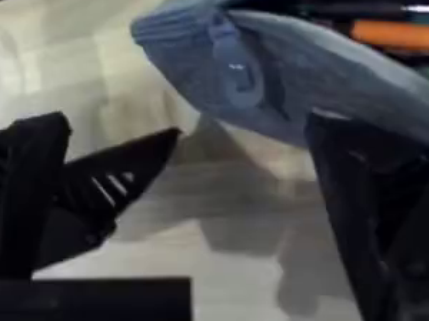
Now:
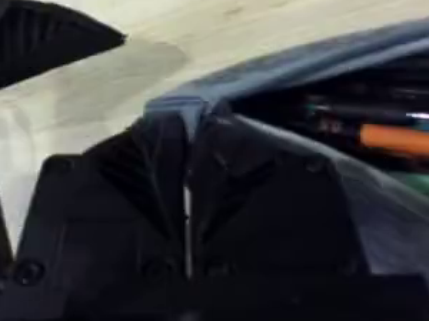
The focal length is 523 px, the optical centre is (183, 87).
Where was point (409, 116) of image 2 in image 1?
[405, 10]
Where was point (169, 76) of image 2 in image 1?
out of view
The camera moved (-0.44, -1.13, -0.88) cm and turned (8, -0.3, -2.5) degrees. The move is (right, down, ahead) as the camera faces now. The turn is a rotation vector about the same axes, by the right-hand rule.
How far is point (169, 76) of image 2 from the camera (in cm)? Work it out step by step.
Match in image 1: out of view, so can't triangulate
Estimated depth ~ 34.4 cm
